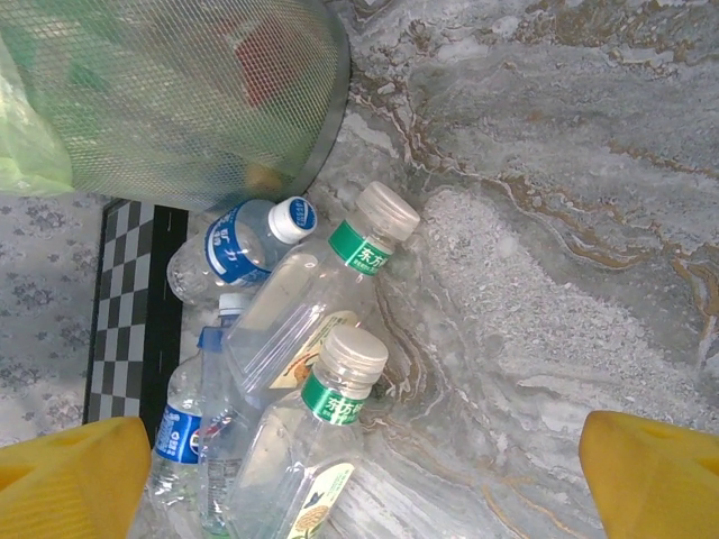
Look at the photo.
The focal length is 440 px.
Operator: Reading the image line by line, starting at the top like a page of text, which of the blue-capped bottle at x=243, y=246 or the white-capped bottle at x=300, y=460 comes earlier?
Robot: the blue-capped bottle
Operator: If a banner gradually covered the image from the top down, which of the blue-capped bottle at x=243, y=246 or the white-capped bottle at x=300, y=460 would be hidden first?
Robot: the blue-capped bottle
